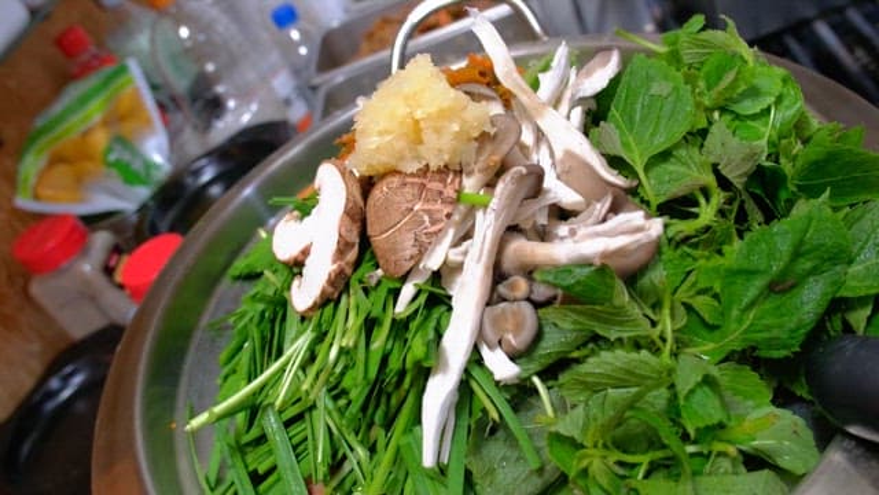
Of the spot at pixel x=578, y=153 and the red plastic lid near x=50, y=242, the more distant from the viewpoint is the red plastic lid near x=50, y=242.
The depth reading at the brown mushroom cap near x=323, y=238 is 43.9 cm.
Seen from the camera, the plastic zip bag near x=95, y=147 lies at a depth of 78.0 cm.
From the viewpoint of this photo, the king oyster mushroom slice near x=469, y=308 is 41.7 cm away.
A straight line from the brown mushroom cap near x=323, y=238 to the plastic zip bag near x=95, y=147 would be 40.4 cm long.
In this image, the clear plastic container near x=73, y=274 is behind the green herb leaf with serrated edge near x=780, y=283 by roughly 32.9 cm.
